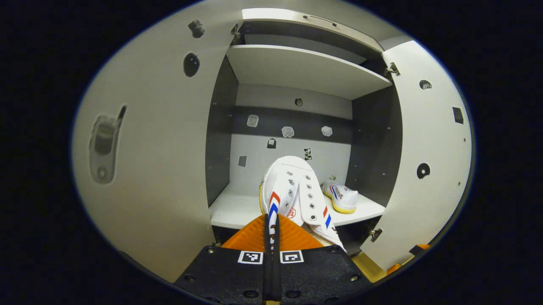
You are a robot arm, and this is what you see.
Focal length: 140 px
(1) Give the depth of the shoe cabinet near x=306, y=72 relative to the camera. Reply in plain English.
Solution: The depth is 33.4 cm.
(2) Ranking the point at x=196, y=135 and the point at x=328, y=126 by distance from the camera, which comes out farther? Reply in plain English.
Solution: That's the point at x=328, y=126.
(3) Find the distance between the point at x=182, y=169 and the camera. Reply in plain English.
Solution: 14.4 cm or so.
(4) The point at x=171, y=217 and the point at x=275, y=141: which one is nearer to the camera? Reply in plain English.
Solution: Going with the point at x=171, y=217.
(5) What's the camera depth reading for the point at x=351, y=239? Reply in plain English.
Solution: Depth: 33.6 cm.
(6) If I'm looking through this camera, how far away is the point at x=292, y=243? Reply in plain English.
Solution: 7.7 cm from the camera.
